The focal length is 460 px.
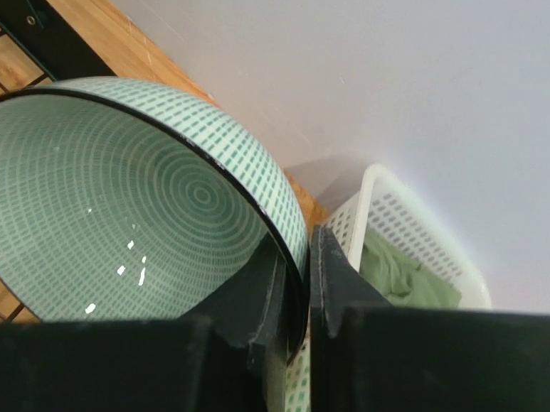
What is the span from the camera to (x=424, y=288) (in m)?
0.511

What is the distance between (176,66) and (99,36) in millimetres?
76

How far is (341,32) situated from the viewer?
0.370m

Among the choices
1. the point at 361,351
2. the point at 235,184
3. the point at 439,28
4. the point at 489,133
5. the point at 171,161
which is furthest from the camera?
the point at 489,133

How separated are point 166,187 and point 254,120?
0.315 meters

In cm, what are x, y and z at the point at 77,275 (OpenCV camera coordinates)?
(-7.1, 2.5, 16.9)

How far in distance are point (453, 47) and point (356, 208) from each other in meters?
0.156

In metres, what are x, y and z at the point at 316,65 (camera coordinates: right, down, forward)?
(0.038, -0.125, 0.400)

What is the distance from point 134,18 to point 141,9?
0.041ft

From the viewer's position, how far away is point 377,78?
1.293 ft

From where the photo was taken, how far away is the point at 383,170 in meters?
0.456

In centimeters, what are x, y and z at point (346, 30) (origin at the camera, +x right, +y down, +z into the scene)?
(5.9, -14.4, 36.8)

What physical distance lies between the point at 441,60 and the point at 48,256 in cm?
32.5

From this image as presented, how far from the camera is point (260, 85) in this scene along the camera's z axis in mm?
434

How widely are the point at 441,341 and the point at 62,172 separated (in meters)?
0.149

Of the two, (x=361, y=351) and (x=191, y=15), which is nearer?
(x=361, y=351)

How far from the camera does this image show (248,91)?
443mm

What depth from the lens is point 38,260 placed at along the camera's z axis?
0.161 meters

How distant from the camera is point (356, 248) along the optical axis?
1.248ft

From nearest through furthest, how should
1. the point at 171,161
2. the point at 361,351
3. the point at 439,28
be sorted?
the point at 361,351 → the point at 171,161 → the point at 439,28

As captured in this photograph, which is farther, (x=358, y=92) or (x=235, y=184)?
(x=358, y=92)

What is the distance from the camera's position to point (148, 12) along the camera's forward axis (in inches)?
15.93

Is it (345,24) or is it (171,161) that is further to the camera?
(345,24)
